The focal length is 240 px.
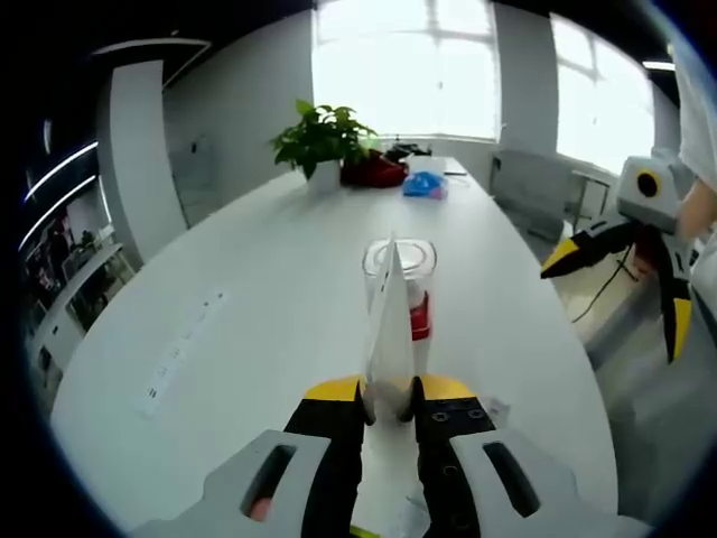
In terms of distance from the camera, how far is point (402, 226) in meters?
0.546

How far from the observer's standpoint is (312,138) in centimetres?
69.9

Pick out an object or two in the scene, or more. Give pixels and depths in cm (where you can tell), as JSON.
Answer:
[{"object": "pump bottle", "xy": [410, 294]}, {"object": "white tube", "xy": [390, 325]}, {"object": "white table", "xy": [258, 303], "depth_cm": 35.0}]

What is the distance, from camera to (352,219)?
0.604 meters

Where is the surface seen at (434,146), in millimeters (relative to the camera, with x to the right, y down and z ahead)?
(468, -1154, 1849)

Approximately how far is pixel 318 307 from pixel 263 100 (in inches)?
97.45

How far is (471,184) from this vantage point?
882mm

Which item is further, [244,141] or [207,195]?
[207,195]

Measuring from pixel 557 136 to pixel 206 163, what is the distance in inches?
147.79

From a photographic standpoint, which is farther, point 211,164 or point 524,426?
point 211,164

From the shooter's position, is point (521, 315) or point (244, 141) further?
point (244, 141)

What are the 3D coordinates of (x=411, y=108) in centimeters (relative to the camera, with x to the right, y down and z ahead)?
(27.0, -149.7, 172.0)

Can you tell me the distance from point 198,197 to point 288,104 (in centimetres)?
167.9

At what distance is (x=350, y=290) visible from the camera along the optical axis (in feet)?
1.198

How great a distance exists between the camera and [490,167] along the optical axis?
1863mm

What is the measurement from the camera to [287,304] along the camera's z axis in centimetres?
34.5

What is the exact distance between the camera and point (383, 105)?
173.3cm

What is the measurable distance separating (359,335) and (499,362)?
175 millimetres
